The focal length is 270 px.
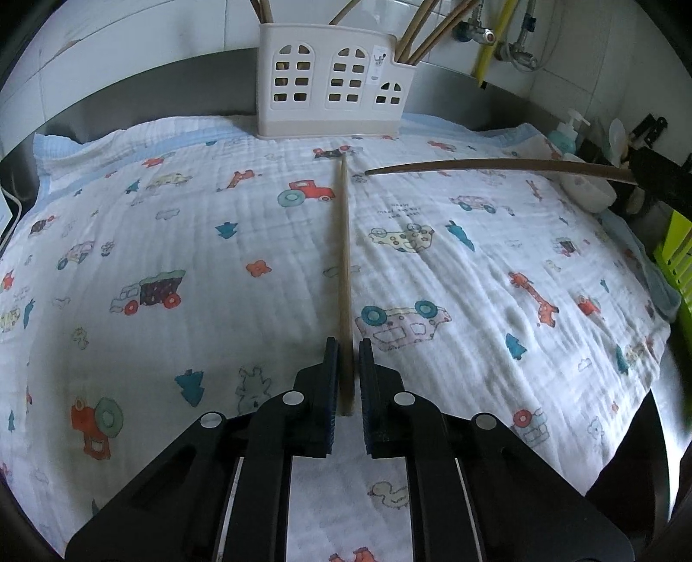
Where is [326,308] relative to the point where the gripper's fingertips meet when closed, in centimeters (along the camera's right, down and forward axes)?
(-1.1, -2.0, 1.1)

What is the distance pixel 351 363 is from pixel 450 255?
106 millimetres

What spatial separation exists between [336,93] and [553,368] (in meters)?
0.33

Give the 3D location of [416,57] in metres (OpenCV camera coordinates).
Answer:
(0.082, -0.267, 0.230)

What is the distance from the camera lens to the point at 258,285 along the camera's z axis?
14.4 centimetres

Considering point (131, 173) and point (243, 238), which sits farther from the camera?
point (131, 173)

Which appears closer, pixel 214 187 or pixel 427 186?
pixel 214 187

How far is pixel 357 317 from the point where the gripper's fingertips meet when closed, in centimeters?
1.8

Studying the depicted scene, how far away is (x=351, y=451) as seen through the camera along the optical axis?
0.319 feet

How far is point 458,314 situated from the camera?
0.15 m

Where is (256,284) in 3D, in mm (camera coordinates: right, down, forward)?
(-52, 3, 144)

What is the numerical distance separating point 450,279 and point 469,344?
0.154 feet

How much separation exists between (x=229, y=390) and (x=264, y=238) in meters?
0.10

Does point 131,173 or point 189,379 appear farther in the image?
point 131,173

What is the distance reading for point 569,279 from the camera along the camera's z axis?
18.8 centimetres

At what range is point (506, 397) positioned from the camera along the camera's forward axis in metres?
0.12

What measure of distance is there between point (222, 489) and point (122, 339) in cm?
11.6

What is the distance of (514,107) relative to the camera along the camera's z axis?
421 millimetres

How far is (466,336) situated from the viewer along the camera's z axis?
0.14m

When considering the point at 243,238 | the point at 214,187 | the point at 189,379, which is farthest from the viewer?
the point at 214,187

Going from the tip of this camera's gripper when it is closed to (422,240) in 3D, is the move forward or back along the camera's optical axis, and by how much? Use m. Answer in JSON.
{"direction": "forward", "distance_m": 0.054}

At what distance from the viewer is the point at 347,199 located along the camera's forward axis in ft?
0.67

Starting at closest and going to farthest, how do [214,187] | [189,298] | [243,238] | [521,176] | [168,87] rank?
1. [189,298]
2. [243,238]
3. [214,187]
4. [168,87]
5. [521,176]

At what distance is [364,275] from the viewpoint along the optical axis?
0.16 m

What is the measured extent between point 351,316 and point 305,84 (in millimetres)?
253

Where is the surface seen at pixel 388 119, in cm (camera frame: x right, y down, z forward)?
(5.3, -21.1, 30.2)

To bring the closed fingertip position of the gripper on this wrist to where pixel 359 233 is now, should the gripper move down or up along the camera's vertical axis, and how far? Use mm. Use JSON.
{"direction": "up", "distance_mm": 67}
